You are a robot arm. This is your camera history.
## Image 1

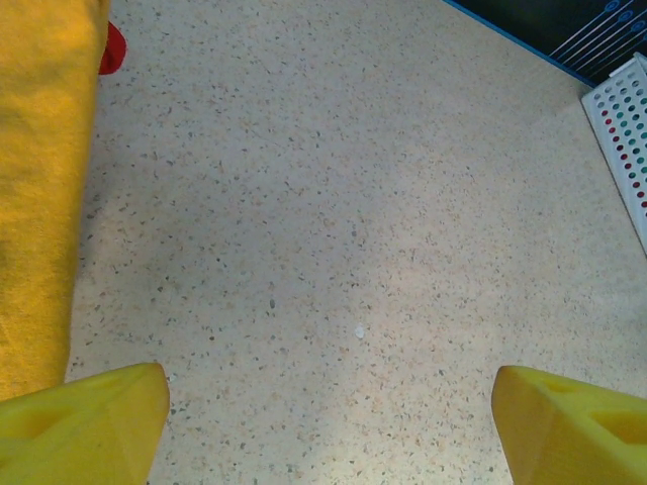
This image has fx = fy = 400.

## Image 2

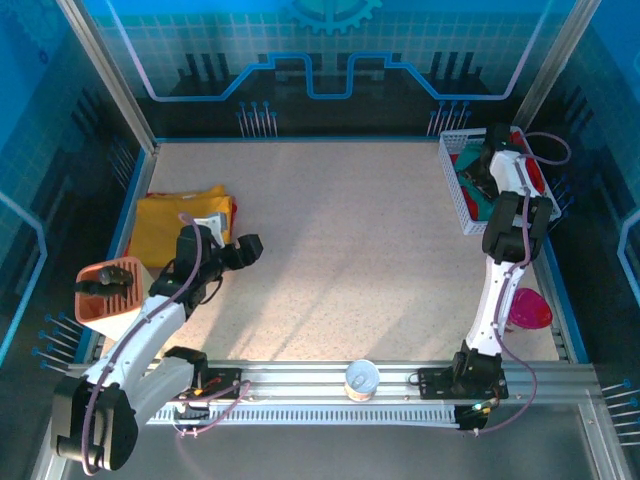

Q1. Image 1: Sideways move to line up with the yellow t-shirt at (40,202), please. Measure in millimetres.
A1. 100 millimeters left, approximately.

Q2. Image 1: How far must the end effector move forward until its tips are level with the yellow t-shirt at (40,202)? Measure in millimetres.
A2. About 57 millimeters along the axis.

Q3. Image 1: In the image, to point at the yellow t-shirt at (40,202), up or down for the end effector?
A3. In the picture, up.

